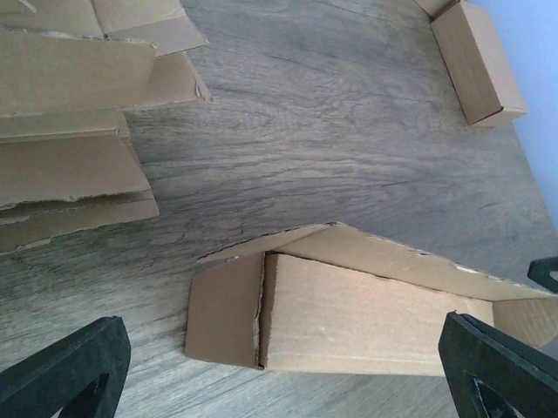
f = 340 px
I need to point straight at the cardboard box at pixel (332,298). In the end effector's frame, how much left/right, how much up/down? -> You'd move 23 millimetres right and 33 millimetres down.
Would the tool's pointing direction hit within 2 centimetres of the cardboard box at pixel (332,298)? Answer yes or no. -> no
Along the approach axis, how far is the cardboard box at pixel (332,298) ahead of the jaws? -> 57 millimetres ahead.
